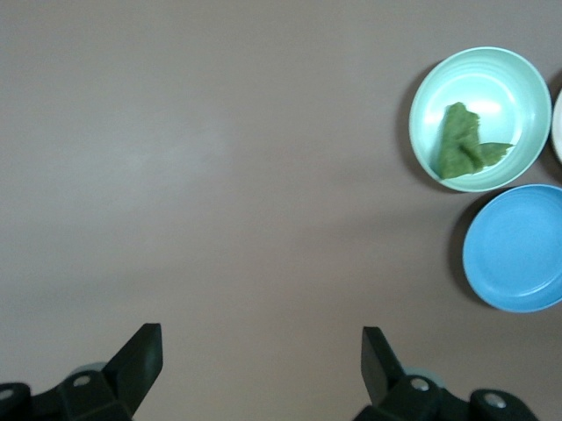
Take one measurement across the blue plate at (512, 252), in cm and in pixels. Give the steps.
Real size ≈ 18.6 cm
Edges: (512, 189), (512, 310)
Apparent size = 310 − 189 = 121 px
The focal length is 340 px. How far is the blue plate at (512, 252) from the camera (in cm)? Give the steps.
Distance from the camera = focal length × real size / apparent size = 340 × 18.6 / 121 = 52.3 cm
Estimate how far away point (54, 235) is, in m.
0.51
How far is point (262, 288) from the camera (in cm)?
52.8
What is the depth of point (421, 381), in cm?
10.5
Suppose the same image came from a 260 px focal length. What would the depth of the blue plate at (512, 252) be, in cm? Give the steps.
Distance from the camera = focal length × real size / apparent size = 260 × 18.6 / 121 = 40.0 cm
